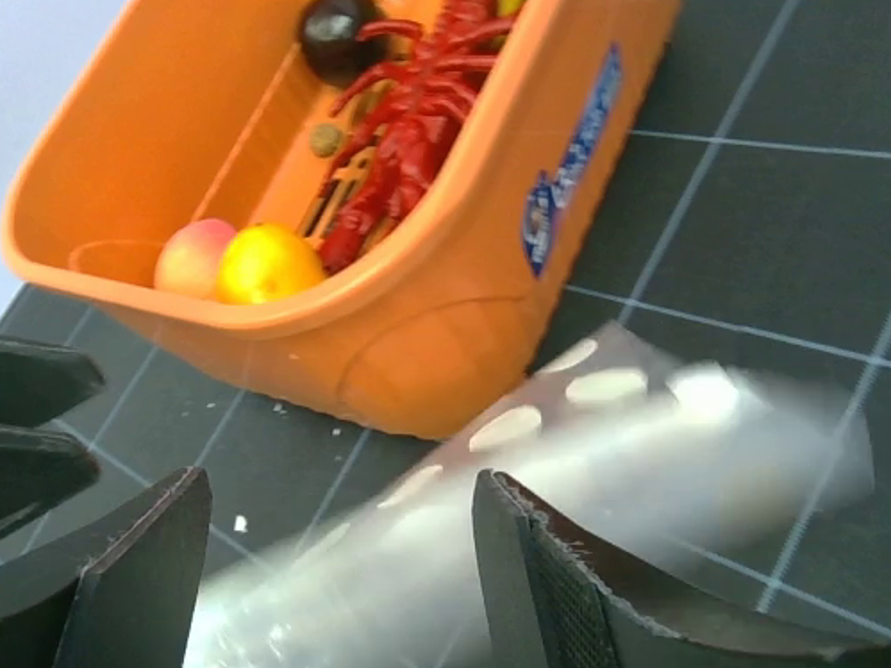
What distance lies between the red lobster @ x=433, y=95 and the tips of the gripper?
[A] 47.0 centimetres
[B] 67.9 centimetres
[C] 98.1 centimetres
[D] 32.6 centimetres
[D]

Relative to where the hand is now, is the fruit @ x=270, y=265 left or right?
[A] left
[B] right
[A]

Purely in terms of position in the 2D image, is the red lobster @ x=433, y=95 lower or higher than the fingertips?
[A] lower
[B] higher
[B]

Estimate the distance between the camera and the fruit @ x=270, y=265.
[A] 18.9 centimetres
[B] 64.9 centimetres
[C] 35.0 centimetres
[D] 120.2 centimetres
[C]

